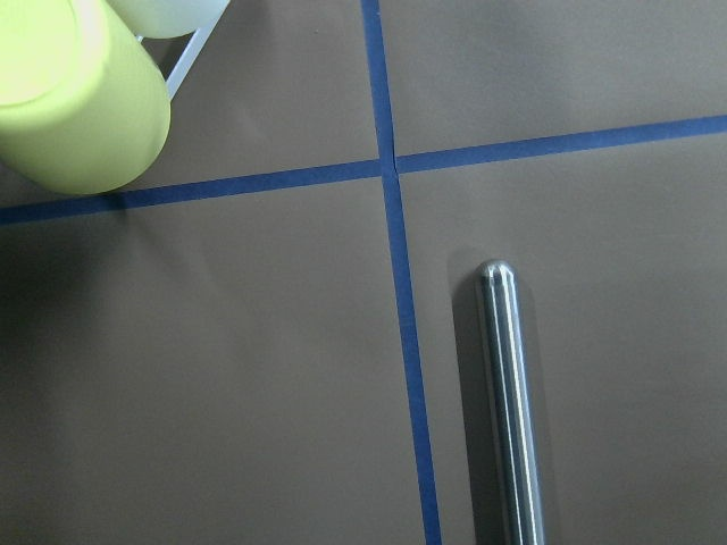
Range to the surface at (419, 351)?
1) 14.8 cm 2) 31.2 cm
-> 2)
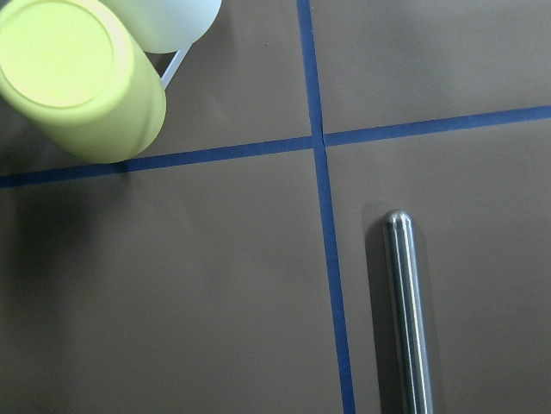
Range to the surface at (498, 53)?
1) 101.9 cm 2) 30.2 cm 3) 16.5 cm 4) 55.5 cm
-> 2)
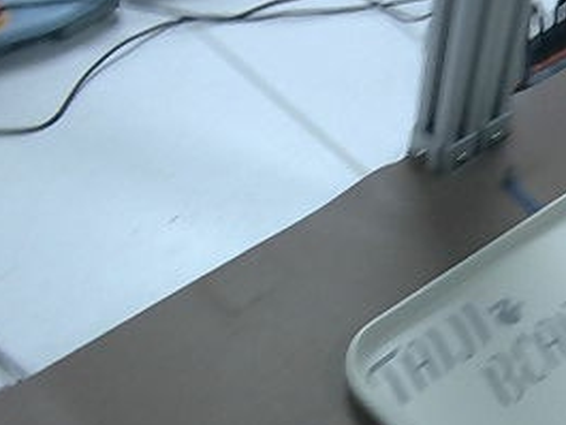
Range to the surface at (95, 13)?
1) 87.1 cm 2) 59.8 cm 3) 41.1 cm 4) 28.2 cm
-> 1)
